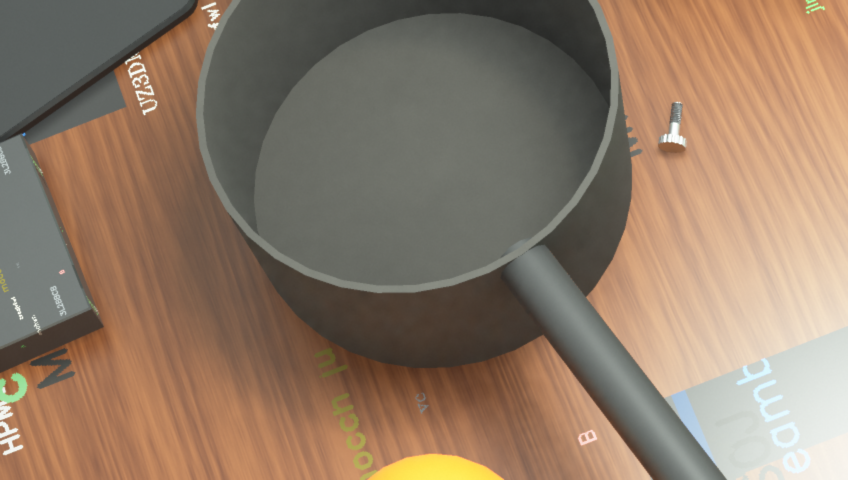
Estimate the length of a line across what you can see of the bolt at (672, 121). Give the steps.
Actual size ~ 2.1 cm
Edges: (672, 103), (672, 152)
Apparent size = 152 - 103 = 49 px
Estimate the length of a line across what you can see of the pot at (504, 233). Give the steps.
Actual size ~ 15.1 cm
Edges: (278, 292), (630, 201)
Apparent size = sqrt((630 - 278)**2 + (292 - 201)**2) = 364 px
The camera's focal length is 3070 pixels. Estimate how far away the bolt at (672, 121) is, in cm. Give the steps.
Depth = focal length * actual size / apparent size = 3070 * 2.1 / 49 = 131.6 cm
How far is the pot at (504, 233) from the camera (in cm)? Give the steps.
Depth = focal length * actual size / apparent size = 3070 * 15.1 / 364 = 127.4 cm
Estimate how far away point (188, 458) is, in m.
1.28
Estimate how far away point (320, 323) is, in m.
1.26
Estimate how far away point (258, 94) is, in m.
1.30
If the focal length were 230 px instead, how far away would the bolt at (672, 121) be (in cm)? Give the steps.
Depth = focal length * actual size / apparent size = 230 * 2.1 / 49 = 9.9 cm
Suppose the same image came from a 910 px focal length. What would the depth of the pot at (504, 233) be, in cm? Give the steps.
Depth = focal length * actual size / apparent size = 910 * 15.1 / 364 = 37.8 cm
